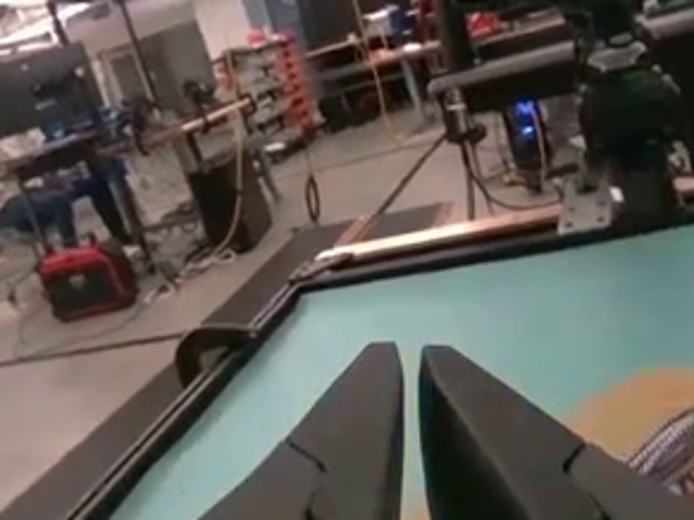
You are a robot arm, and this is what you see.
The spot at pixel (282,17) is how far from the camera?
5761 mm
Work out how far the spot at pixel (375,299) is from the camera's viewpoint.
894 mm
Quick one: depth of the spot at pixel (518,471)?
70 mm
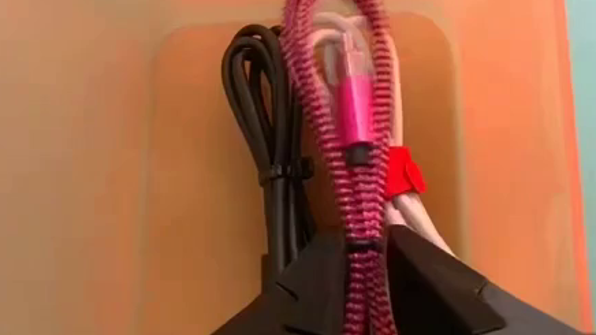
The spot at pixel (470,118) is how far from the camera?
150 mm
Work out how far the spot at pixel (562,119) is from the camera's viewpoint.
144 mm
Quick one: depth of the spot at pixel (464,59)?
154 mm
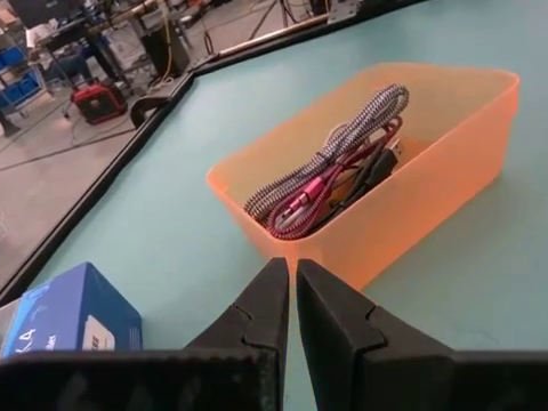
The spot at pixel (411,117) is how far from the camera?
327 mm
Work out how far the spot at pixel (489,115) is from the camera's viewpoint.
236 mm
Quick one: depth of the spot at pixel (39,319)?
234 mm
